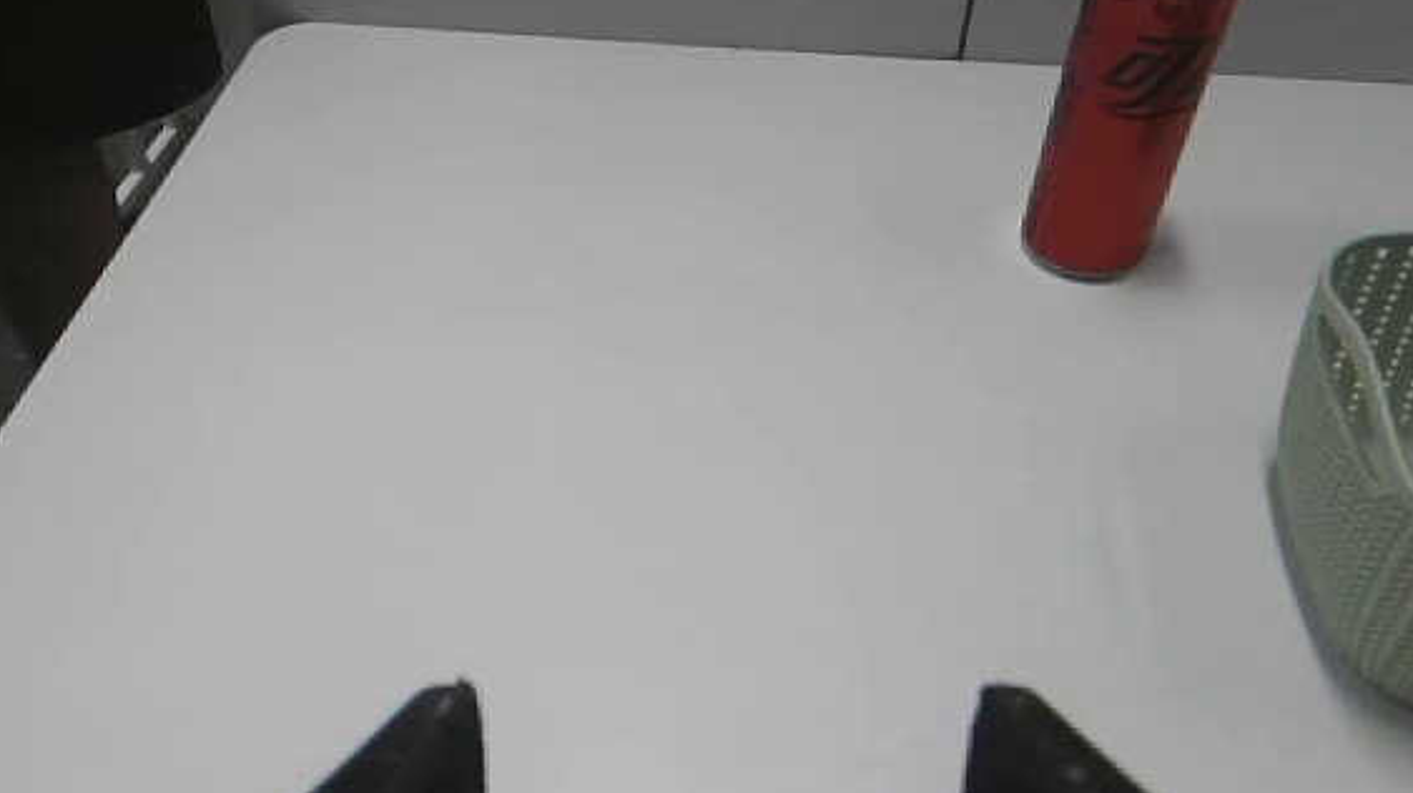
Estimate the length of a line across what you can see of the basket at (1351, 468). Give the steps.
True span ≈ 15.2 cm
Edges: (1386, 237), (1386, 688)
Span in pixels = 688 - 237 = 451 px
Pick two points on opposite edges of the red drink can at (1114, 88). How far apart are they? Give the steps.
True span ≈ 5.1 cm
Edges: (1066, 72), (1192, 114)
Span in pixels = √((1192 - 1066)² + (114 - 72)²) = 133 px
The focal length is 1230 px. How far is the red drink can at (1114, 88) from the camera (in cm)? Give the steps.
Distance = focal length · true span / span in pixels = 1230 · 5.1 / 133 = 47.2 cm
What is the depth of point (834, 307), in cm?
52.1
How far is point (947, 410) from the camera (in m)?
0.481
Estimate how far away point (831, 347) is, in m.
0.504
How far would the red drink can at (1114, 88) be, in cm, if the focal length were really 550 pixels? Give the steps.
Distance = focal length · true span / span in pixels = 550 · 5.1 / 133 = 21.1 cm
